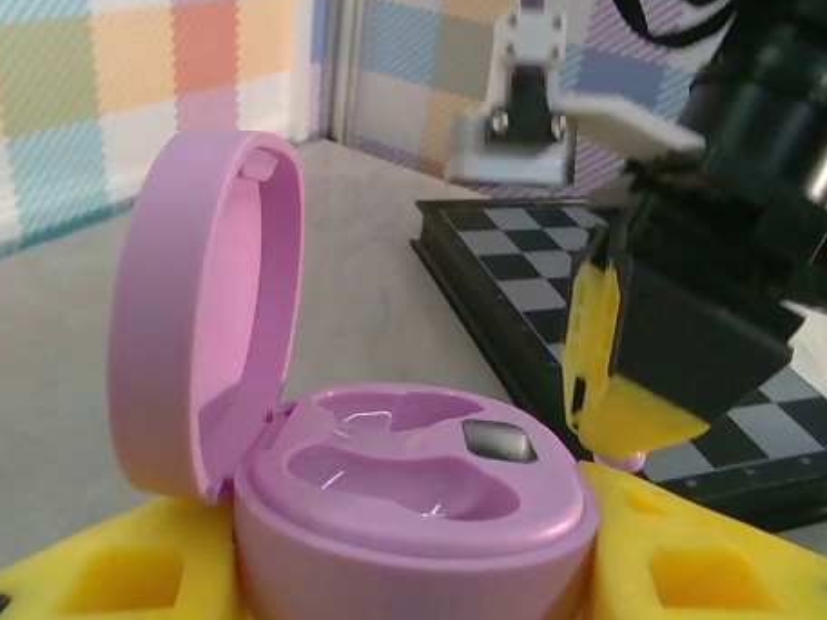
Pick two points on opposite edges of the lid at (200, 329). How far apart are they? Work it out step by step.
Physical size ~ 3.6 cm
Edges: (176, 496), (230, 132)
Size in pixels = sqrt((230 - 176)**2 + (496 - 132)**2) = 368 px
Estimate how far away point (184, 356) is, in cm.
6.0
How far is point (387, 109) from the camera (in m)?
0.900
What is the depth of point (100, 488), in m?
0.369
